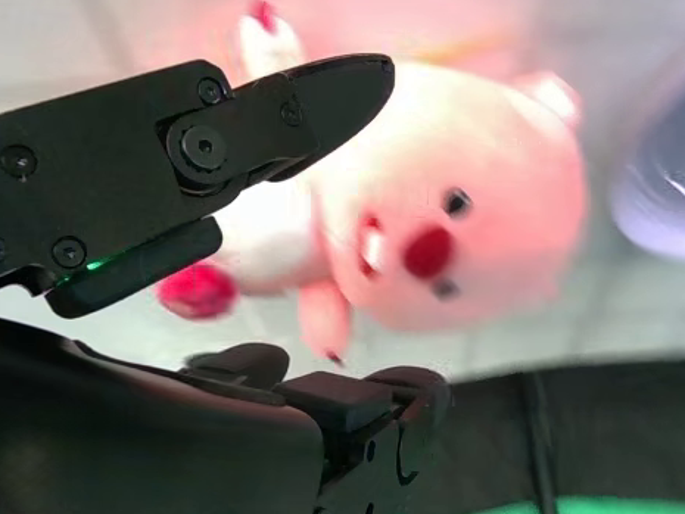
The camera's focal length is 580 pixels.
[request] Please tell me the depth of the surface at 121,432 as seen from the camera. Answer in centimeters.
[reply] around 6.1 centimeters
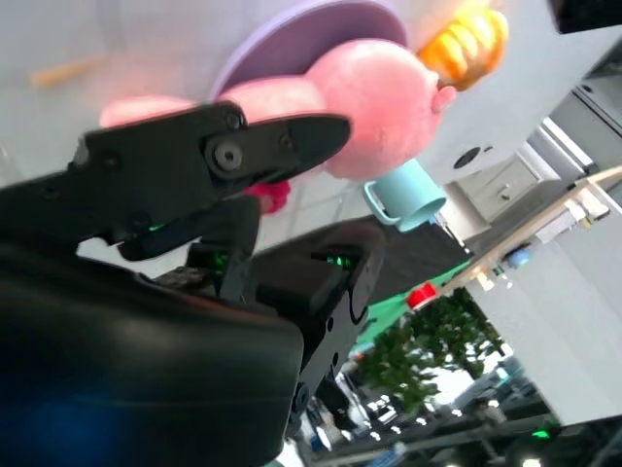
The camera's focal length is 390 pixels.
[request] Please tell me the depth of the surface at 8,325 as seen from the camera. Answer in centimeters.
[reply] around 5.1 centimeters
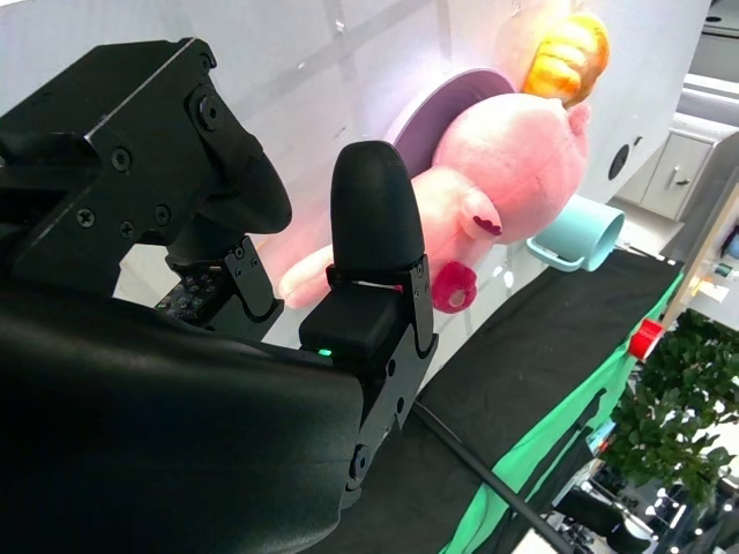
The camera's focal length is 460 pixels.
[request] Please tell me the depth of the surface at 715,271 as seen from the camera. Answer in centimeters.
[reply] around 213.8 centimeters
